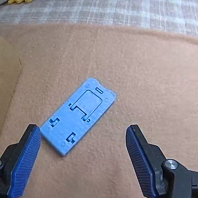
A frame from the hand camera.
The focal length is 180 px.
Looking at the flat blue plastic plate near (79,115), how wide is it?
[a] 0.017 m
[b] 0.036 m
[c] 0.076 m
[b] 0.036 m
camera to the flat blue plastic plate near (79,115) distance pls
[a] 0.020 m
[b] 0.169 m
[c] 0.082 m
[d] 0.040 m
[b] 0.169 m
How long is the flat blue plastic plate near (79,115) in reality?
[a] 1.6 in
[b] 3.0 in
[b] 3.0 in
